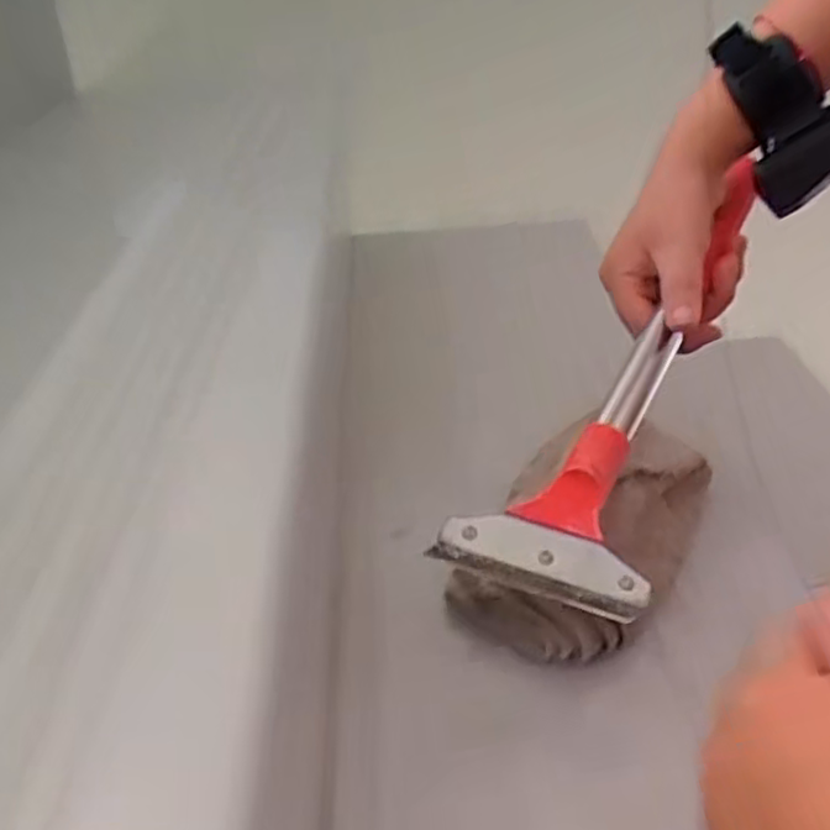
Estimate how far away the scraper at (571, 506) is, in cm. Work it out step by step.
Opposite edges: (754, 158), (432, 557)
Physical span: about 27.2 cm
Apparent span = sqrt((754 - 432)^2 + (557 - 158)^2) = 513 px
Focal length: about 820 px
Depth = focal length * physical span / apparent span = 820 * 27.2 / 513 = 43.5 cm
